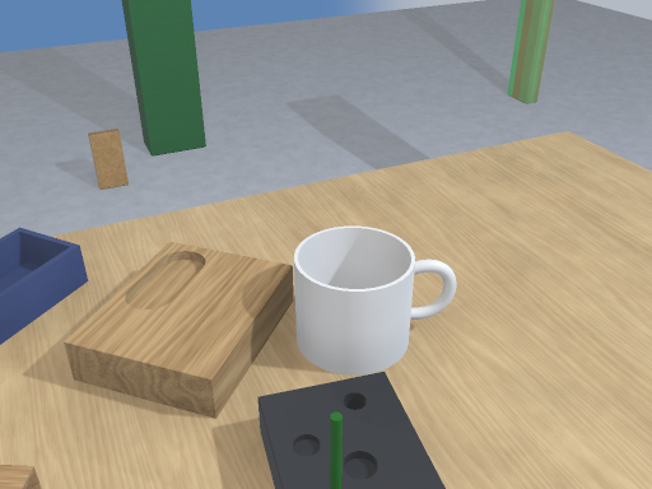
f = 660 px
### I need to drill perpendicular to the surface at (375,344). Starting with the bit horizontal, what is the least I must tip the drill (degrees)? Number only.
0

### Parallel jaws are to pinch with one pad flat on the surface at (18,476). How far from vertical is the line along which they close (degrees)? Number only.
1

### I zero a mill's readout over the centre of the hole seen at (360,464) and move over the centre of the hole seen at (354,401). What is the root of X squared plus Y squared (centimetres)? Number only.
5.2

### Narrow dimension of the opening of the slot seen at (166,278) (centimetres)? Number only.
4.1

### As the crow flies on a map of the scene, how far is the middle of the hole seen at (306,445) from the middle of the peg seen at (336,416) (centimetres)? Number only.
4.4

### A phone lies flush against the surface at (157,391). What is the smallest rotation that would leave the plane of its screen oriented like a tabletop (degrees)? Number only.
90

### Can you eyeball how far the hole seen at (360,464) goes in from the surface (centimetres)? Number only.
0.6

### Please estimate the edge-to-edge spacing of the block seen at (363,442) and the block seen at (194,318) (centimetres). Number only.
3.4

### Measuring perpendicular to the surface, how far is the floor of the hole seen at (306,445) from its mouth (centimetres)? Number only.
0.4

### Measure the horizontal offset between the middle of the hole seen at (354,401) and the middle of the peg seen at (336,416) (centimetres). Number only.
7.8

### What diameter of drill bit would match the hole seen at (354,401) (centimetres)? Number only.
1.5

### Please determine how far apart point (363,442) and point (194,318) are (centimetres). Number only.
16.9

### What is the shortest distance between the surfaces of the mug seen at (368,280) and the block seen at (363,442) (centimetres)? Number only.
3.4

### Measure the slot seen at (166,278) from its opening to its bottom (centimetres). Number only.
0.9

